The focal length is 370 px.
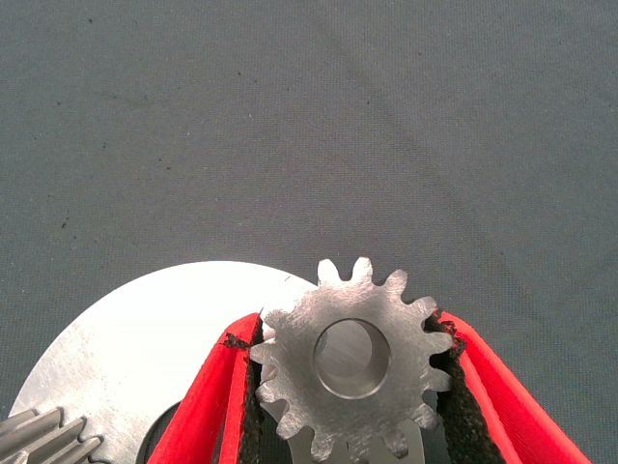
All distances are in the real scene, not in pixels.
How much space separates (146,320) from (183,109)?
0.079 metres

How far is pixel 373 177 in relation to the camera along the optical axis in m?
0.143

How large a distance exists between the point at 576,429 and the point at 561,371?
2.1 centimetres

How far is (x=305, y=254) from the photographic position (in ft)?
0.451

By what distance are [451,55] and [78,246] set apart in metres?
0.162

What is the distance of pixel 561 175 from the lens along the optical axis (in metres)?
0.148

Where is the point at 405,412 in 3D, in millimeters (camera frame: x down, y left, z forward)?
(36, -17, 71)

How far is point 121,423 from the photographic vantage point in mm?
118

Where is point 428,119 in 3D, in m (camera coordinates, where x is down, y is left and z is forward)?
(-0.043, -0.045, 0.148)

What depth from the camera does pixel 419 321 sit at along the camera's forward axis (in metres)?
0.074

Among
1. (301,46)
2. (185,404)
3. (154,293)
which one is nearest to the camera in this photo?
(185,404)

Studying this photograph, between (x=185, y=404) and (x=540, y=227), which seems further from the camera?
(x=540, y=227)

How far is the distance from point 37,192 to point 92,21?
0.230 feet

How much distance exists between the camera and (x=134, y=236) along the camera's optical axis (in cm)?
13.4

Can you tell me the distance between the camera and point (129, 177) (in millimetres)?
137

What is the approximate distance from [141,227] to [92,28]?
8.2cm

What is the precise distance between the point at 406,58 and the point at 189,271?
0.119 metres

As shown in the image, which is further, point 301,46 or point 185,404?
point 301,46

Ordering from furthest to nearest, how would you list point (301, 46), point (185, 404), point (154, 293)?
point (301, 46), point (154, 293), point (185, 404)

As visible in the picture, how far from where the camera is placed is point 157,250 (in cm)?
13.3

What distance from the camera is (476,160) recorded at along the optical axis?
0.147 meters

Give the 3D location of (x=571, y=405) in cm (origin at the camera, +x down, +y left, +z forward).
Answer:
(6.7, -9.6, 13.7)

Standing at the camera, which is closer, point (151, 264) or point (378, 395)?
point (378, 395)
